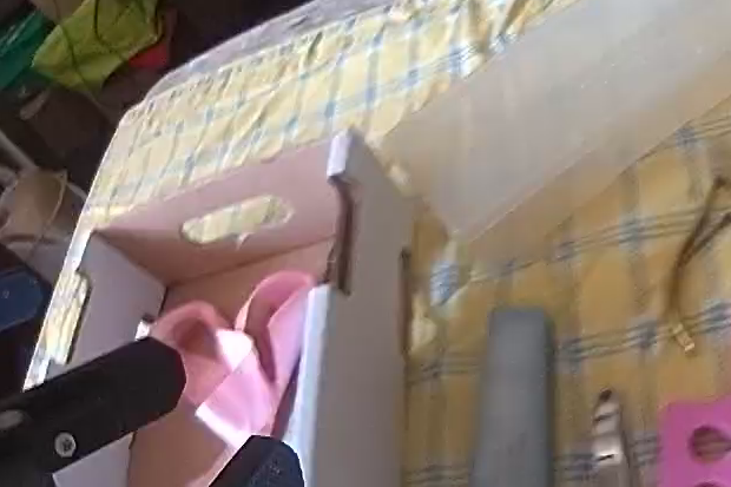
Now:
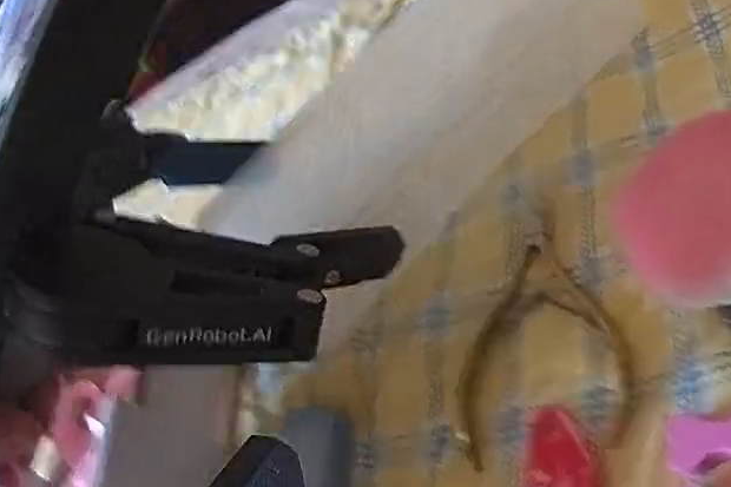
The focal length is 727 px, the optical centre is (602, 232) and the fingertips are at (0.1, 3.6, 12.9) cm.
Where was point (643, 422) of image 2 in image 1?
out of view
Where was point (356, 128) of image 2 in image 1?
[552, 75]
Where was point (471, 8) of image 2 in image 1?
out of view
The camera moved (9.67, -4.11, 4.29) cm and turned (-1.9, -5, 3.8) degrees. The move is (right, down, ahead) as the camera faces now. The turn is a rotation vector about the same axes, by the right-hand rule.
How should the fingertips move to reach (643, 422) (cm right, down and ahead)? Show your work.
Match in image 1: out of view, so can't triangulate
Depth by eye ~ 20.4 cm
Right of the camera ~ 1.2 cm
Down from the camera ~ 5.5 cm
Offset = (right, down, depth) - fingertips = (1.2, 5.5, 20.4) - (0.1, 3.6, 12.9) = (1.1, 1.9, 7.5) cm
Would the fingertips close on that exact spot? no
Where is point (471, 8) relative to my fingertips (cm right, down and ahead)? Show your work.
Match in image 1: out of view, so can't triangulate
Depth by eye ~ 27.4 cm
Right of the camera ~ -5.2 cm
Down from the camera ~ -8.8 cm
Offset = (right, down, depth) - fingertips = (-5.2, -8.8, 27.4) - (0.1, 3.6, 12.9) = (-5.3, -12.4, 14.5) cm
Would the fingertips close on that exact spot? no
